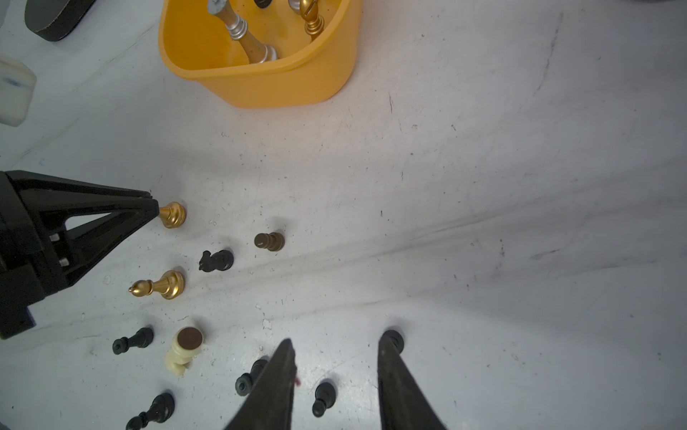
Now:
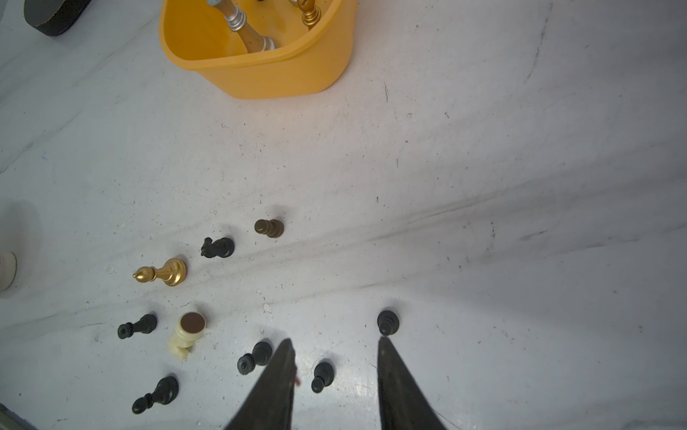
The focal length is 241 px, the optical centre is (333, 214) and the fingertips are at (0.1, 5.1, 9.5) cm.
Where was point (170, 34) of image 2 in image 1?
[170, 43]
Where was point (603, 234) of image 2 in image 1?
[618, 254]
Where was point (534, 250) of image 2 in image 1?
[545, 269]
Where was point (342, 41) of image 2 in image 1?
[346, 51]
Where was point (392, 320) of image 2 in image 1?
[396, 341]
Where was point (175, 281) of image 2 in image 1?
[172, 294]
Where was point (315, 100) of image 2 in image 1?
[318, 110]
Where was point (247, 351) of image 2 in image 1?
[245, 369]
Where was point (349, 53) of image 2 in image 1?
[353, 62]
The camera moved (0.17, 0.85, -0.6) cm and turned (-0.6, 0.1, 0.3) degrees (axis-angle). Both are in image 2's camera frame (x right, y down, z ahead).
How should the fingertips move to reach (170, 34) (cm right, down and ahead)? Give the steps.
Same point in image 1: (170, 43)
Lens distortion: small
With the camera's turn undone = (170, 43) rotated by (0.6, -0.1, -0.3) degrees = (167, 40)
Disparity in y = 40 - 34 = 6 px, too small to triangulate
Estimated depth ≈ 20.3 cm
Right of the camera ≈ -13.8 cm
Down from the camera ≈ -14.2 cm
Offset = (right, down, depth) - fingertips = (-13.8, -14.2, 20.3) - (0.1, 5.1, 9.5) = (-13.9, -19.3, 10.8) cm
Between the fingers? no
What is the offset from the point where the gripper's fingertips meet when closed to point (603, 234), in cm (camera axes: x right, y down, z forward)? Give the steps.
Same point in image 1: (618, 254)
Lens distortion: small
With the camera's turn undone = (618, 254) rotated by (0.6, -0.1, -0.3) degrees = (617, 250)
Disparity in y = 250 - 234 = 16 px
Pixels from centre = 250 - 214 = 36 px
Depth = (focal length × move down - pixels from centre × move ahead) / disparity = (241 × 0.85 - 36 × (-0.6)) / 16 = (204.85 - (-21.6)) / 16 = 226.45 / 16 = 14.2 cm
Right of the camera = (x - centre x) × depth / focal length = (603 - 333) × 14.2 / 241 = 15.9 cm
Down from the camera = (y - centre y) × depth / focal length = (234 - 214) × 14.2 / 241 = 1.2 cm
Offset = (right, down, depth) - fingertips = (15.9, 1.2, 14.2) - (0.1, 5.1, 9.5) = (15.8, -3.9, 4.7) cm
Between the fingers? no
